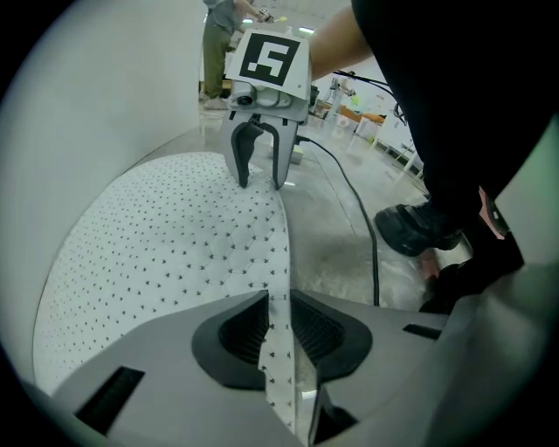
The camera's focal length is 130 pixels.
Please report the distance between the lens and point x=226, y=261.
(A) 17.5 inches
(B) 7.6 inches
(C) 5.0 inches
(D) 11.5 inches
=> (C)
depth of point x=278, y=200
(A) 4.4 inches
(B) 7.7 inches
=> (B)
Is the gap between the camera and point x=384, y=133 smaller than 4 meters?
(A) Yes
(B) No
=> (A)
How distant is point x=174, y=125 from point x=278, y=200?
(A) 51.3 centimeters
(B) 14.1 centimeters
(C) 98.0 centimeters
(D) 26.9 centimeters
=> (A)
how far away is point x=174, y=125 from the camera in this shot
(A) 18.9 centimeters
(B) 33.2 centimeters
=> (B)
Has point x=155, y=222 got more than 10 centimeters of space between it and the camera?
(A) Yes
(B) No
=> (A)
